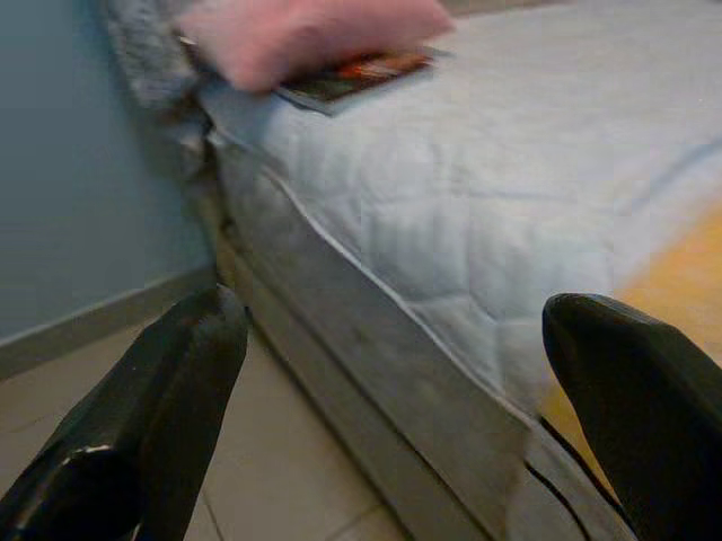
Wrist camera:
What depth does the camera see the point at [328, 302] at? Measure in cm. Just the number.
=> 57.6
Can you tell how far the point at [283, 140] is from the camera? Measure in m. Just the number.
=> 0.613
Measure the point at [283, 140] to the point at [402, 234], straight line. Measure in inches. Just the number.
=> 10.8
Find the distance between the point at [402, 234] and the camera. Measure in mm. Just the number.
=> 423
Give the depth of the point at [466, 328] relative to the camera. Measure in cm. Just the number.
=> 35.3
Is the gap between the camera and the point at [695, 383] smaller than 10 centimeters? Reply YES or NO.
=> YES
